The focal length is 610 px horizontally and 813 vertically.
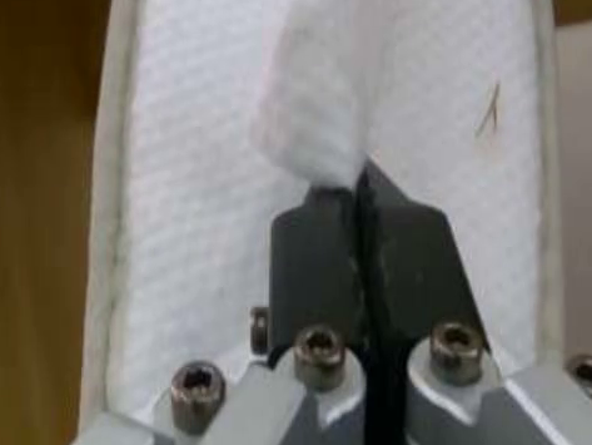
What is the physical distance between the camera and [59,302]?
23.03 inches

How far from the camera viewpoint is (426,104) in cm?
16.5

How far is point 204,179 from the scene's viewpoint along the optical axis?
0.152m

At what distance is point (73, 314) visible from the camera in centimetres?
60.2

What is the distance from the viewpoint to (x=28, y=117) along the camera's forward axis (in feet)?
1.821

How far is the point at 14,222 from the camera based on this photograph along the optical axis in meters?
0.531
